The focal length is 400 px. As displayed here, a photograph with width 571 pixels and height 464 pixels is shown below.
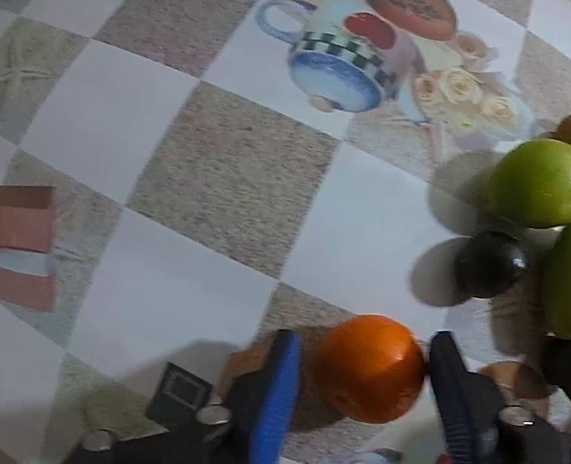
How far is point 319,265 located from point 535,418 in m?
0.096

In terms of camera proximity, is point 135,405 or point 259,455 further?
point 135,405

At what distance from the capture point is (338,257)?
0.150m

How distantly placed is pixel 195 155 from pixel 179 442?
0.111 m

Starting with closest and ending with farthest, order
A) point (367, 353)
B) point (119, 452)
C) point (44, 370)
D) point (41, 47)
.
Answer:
1. point (119, 452)
2. point (367, 353)
3. point (44, 370)
4. point (41, 47)

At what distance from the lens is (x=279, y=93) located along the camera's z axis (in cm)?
16.2

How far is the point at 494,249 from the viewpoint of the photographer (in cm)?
13.1

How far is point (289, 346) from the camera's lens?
0.363 ft

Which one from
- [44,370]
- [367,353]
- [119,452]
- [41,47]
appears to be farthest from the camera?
[41,47]

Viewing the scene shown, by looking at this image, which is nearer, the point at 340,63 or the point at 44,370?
the point at 44,370

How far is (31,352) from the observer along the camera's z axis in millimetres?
134

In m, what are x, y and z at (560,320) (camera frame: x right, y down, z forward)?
(0.109, 0.037, 0.129)

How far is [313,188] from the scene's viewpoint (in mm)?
155

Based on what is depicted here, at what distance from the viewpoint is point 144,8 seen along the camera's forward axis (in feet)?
0.549

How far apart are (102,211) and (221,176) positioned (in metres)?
0.051

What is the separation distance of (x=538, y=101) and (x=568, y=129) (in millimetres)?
28

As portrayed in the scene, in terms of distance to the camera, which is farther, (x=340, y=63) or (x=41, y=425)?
(x=340, y=63)

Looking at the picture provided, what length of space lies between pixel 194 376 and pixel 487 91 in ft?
0.606

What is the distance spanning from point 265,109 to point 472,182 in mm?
95

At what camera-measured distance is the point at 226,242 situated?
0.148 m

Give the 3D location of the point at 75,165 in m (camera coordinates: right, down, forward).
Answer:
(-0.090, -0.027, 0.150)

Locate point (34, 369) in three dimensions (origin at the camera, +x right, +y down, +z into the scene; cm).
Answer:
(-10.6, 5.4, 13.3)

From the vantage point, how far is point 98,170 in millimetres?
151
